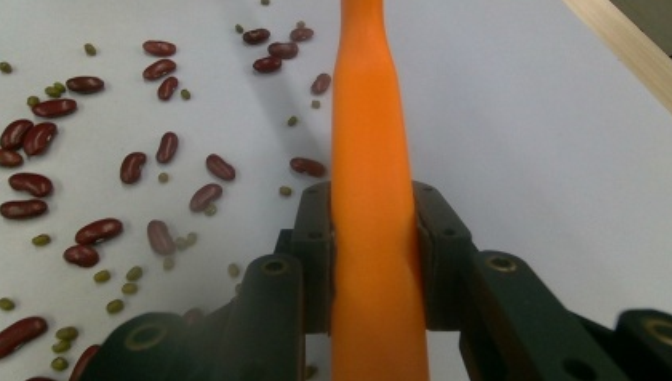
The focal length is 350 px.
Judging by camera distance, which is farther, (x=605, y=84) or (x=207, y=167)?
(x=605, y=84)

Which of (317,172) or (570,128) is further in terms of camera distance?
(570,128)

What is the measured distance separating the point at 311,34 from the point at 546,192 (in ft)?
0.53

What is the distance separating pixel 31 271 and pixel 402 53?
0.21 m

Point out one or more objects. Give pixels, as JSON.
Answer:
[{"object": "handle", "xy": [370, 197]}]

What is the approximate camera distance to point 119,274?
13.2cm

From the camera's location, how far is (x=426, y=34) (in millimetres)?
229

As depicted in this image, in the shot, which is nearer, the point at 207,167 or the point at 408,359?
the point at 408,359

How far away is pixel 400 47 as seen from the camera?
219 millimetres

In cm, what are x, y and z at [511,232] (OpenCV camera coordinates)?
(8.7, 2.1, 17.2)

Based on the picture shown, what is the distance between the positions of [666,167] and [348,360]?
25.0 centimetres

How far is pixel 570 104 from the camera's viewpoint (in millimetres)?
223

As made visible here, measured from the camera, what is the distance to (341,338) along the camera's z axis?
7.6 centimetres

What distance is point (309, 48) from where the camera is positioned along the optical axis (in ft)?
0.67

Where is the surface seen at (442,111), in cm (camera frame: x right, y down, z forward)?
(6.2, -4.6, 20.0)

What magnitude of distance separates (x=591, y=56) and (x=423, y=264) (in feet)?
0.86

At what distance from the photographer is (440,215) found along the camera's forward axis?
0.08 m

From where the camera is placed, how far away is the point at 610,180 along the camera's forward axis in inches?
7.87
